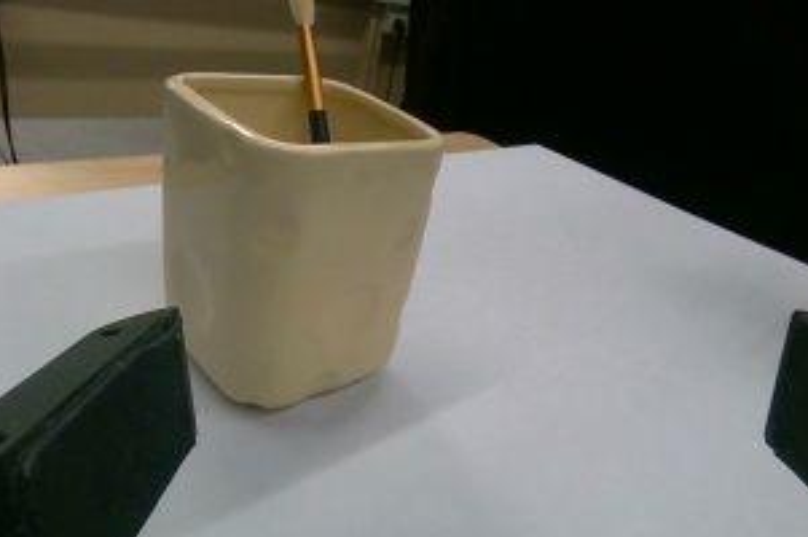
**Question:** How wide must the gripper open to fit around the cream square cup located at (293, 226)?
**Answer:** 0.100 metres.

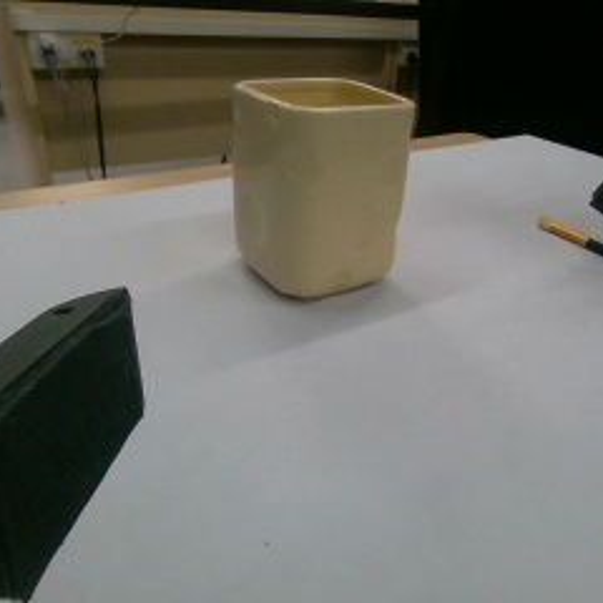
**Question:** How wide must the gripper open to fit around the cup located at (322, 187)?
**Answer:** 0.099 metres.

